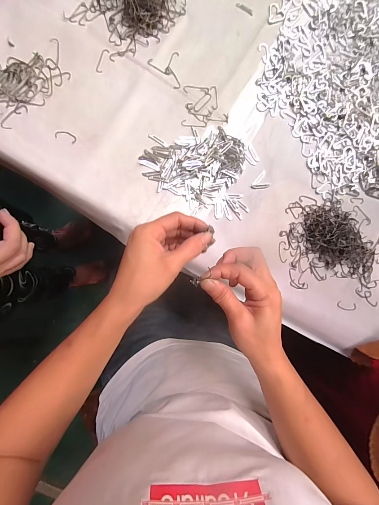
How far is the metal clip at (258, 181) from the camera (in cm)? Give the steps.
Endpoints: (265, 170), (250, 188)
Real size ≈ 4.0 cm
Apparent size = √((265 − 250)² + (188 − 170)²) = 23 px
Focal length ≈ 250 px
Depth = focal length × real size / apparent size = 250 × 4.0 / 23 = 43.5 cm
